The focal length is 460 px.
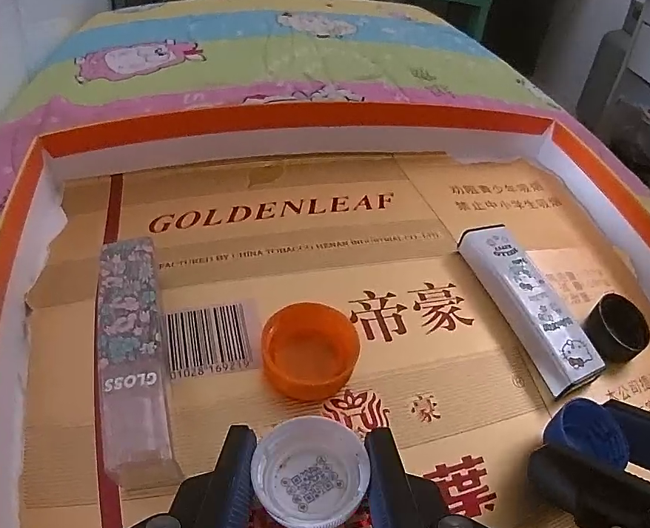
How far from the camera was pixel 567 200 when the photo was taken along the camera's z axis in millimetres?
245

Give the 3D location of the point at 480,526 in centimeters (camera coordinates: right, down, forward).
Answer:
(3.0, 4.9, 7.3)

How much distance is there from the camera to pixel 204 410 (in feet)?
0.43

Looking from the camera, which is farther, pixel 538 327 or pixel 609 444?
pixel 538 327

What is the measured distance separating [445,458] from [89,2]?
75.6cm

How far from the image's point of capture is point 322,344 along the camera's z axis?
0.15 meters

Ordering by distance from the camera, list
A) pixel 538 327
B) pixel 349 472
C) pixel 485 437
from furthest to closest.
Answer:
1. pixel 538 327
2. pixel 485 437
3. pixel 349 472

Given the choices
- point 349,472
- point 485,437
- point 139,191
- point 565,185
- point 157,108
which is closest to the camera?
point 349,472

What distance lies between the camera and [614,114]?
4.117 ft

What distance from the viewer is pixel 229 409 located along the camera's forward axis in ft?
0.43

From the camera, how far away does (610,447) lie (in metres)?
0.12

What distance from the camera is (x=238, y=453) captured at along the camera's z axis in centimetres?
10.0

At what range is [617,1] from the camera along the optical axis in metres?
1.51

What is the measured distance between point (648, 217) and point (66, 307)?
278mm

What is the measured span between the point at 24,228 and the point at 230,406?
115 millimetres

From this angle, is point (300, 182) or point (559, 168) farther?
point (559, 168)

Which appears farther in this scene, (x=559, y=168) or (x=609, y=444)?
(x=559, y=168)

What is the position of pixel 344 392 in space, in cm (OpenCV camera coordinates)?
(0.6, 4.1, 14.1)

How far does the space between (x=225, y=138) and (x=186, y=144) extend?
0.063 ft

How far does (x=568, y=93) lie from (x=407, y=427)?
91.68 inches

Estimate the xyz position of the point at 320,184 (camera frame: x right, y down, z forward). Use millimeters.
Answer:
(-2, -39, 222)

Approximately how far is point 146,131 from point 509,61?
2.24 metres

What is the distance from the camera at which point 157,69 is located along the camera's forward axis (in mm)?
333
